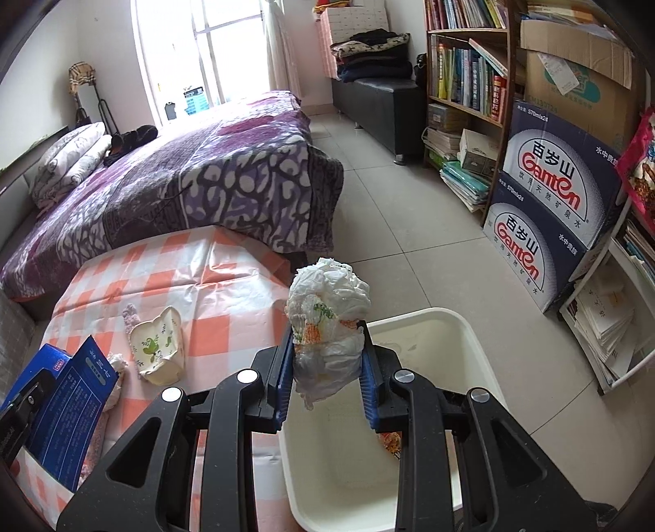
Q: Tell me which of point <345, 450> and point <360, 113> is more distant from the lens.
A: point <360, 113>
Q: how far away is point <514, 146> from the camera in this shot
A: 489 mm
Q: Estimate, in the real 3D scene, the distance from point <222, 254> to point <181, 191>.
A: 195 mm
Q: closer to camera: point <181, 191> or point <152, 418>?
A: point <152, 418>
